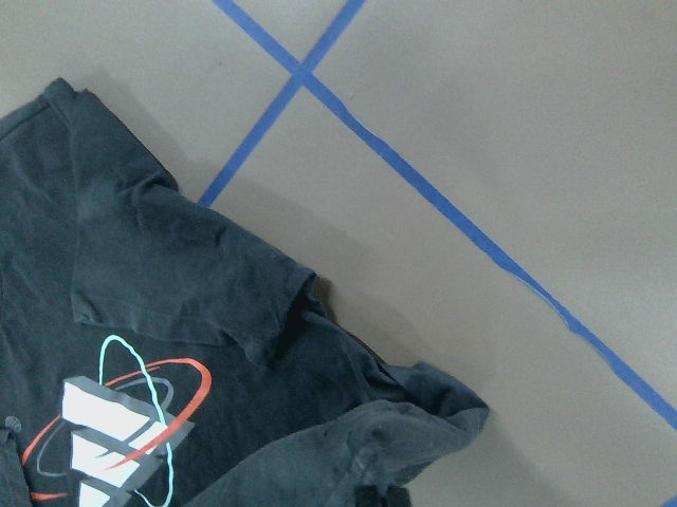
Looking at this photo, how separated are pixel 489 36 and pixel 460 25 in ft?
0.064

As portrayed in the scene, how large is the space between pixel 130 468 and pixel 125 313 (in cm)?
15.3

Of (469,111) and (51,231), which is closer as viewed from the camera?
(469,111)

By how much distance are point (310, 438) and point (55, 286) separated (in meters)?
0.304

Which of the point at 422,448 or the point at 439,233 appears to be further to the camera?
the point at 439,233

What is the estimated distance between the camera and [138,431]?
42.8 cm

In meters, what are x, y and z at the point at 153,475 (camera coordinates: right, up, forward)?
(-0.165, -0.198, 0.432)

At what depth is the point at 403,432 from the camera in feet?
0.670

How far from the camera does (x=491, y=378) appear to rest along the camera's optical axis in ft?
1.158

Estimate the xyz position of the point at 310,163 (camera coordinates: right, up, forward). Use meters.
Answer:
(-0.021, 0.064, 0.354)

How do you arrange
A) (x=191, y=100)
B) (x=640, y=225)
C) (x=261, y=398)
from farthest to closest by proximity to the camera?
(x=261, y=398)
(x=191, y=100)
(x=640, y=225)

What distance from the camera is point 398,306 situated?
35.9 centimetres

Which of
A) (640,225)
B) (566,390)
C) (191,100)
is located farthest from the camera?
(191,100)

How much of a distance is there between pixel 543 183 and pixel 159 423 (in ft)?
1.186

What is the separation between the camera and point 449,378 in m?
0.353

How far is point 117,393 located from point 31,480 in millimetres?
149

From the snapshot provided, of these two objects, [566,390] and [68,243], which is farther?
[68,243]

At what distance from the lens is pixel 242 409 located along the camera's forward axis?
39.6cm

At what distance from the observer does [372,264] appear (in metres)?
0.358

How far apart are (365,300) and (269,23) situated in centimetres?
20.9

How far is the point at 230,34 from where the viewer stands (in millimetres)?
350

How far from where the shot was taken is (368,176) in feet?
1.138

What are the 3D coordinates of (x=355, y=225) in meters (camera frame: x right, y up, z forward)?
(0.012, 0.019, 0.355)
